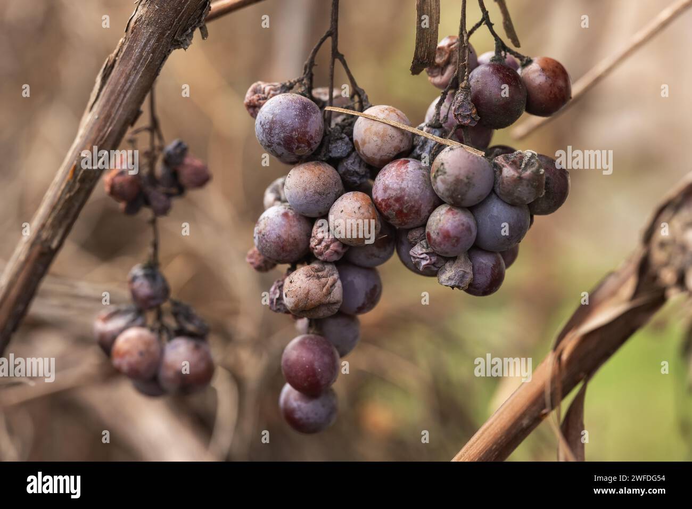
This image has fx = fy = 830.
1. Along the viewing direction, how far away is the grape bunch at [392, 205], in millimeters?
Around 172 mm
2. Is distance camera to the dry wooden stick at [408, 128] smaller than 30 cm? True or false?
True
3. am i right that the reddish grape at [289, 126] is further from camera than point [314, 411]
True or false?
False
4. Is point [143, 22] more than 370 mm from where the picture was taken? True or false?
False
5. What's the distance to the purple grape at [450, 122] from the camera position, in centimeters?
Around 18.1 cm
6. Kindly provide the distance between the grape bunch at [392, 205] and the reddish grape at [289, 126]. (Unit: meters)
Around 0.027 m
